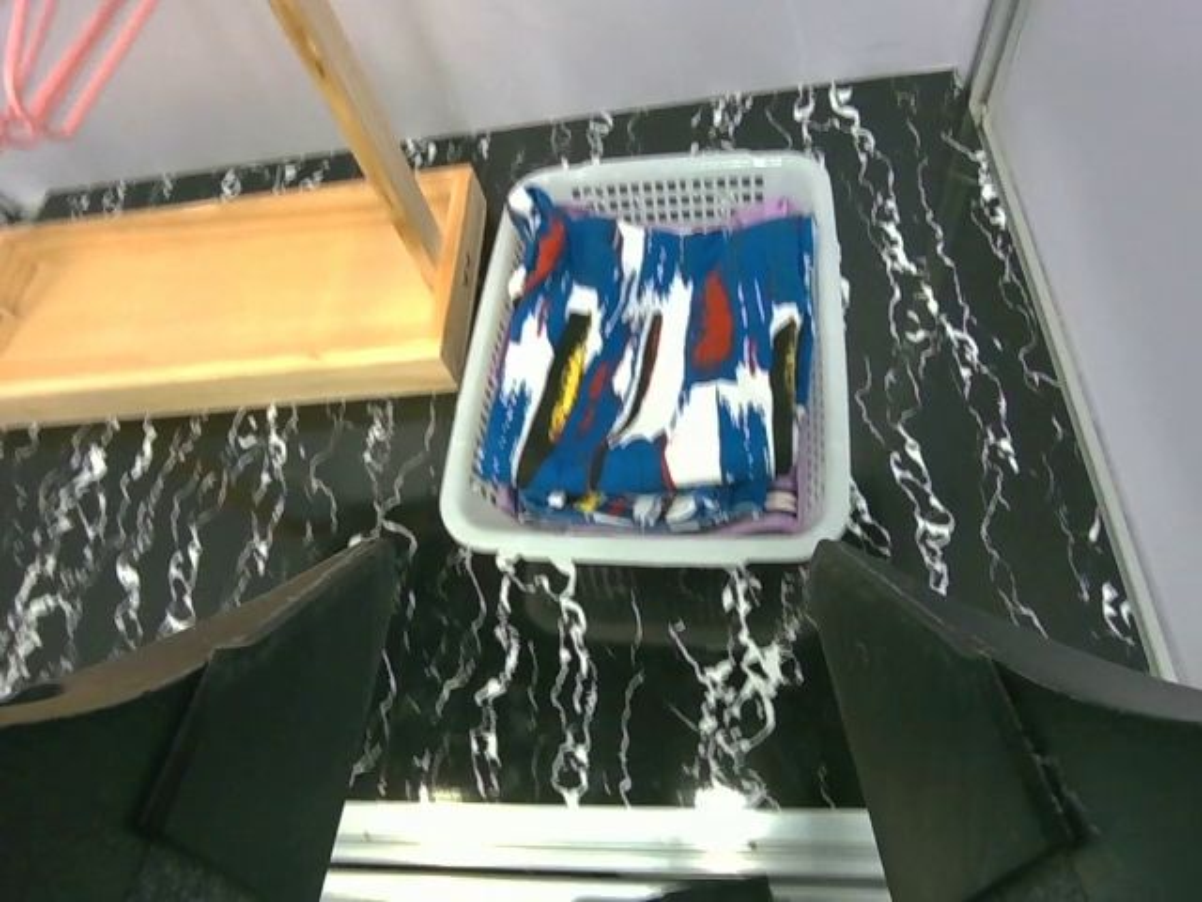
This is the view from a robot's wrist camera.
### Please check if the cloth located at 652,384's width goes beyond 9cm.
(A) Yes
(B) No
(A) Yes

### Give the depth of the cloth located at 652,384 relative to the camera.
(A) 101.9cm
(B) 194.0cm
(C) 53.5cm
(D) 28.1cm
(C) 53.5cm

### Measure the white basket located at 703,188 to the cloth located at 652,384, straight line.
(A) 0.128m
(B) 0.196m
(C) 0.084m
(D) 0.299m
(B) 0.196m

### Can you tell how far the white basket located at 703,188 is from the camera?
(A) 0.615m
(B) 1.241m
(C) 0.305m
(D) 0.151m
(A) 0.615m

